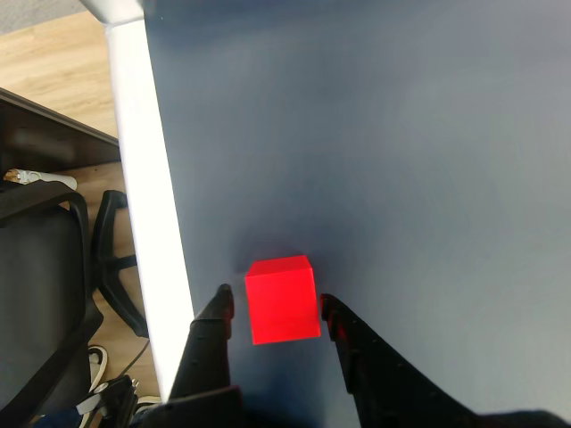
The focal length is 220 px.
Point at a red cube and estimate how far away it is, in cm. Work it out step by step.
Position in the image: (280, 284)
Endpoints: (249, 304), (315, 295)
Span in the image = √((315 - 249)² + (304 - 295)²) = 67 px
Physical span ≈ 3.5 cm
Distance from the camera = focal length × physical span / span in the image = 220 × 3.5 / 67 = 11.5 cm
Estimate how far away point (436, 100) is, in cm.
15.0
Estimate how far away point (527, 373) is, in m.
0.163
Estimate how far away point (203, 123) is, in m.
0.154
